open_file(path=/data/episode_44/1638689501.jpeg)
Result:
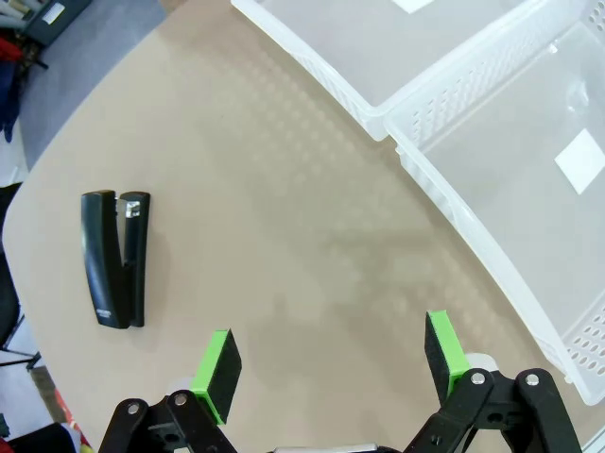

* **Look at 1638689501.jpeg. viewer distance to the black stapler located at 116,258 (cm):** 24.7
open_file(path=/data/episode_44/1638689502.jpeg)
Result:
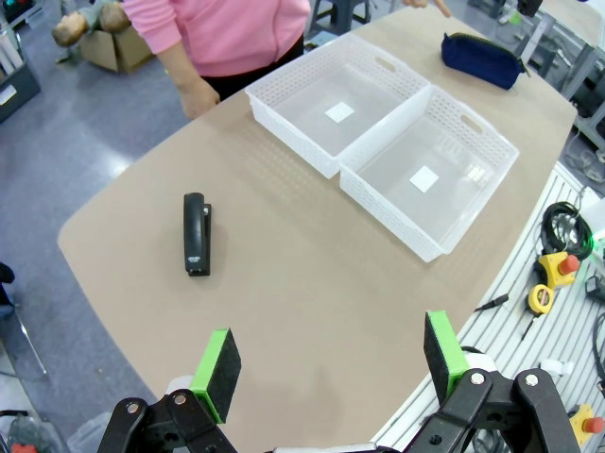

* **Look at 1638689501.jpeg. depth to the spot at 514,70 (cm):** 22.4
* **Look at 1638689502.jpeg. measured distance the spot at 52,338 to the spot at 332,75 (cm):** 157.4
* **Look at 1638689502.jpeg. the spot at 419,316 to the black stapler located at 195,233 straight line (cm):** 35.1
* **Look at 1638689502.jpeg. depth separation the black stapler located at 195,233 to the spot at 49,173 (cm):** 113.9
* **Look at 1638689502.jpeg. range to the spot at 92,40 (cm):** 169.1
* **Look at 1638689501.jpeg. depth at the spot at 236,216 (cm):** 26.7
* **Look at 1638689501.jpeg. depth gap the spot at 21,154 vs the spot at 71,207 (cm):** 133.1
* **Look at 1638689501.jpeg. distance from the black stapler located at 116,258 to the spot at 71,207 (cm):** 13.1
